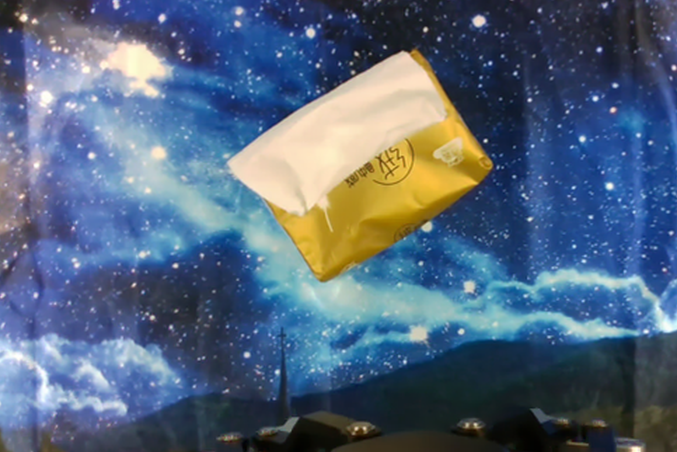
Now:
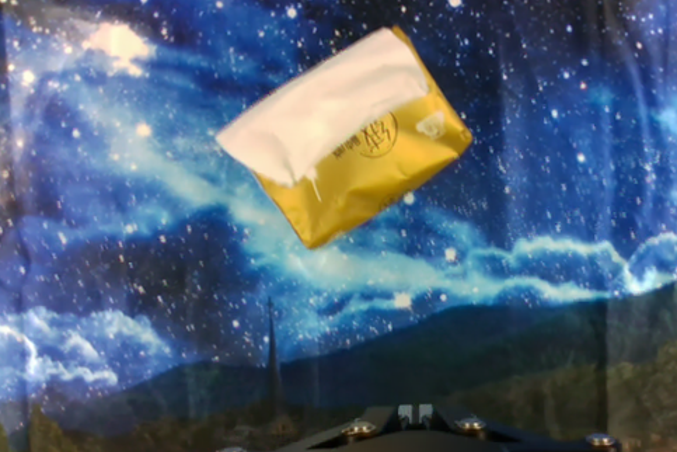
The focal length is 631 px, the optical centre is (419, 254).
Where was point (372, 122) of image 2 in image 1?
[386, 149]
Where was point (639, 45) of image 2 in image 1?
[674, 67]
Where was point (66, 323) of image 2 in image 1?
[78, 351]
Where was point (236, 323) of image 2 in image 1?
[247, 355]
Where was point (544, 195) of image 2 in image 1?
[569, 225]
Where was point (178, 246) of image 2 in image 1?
[191, 273]
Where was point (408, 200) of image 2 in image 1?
[426, 228]
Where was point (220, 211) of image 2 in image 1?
[234, 237]
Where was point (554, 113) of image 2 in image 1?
[581, 137]
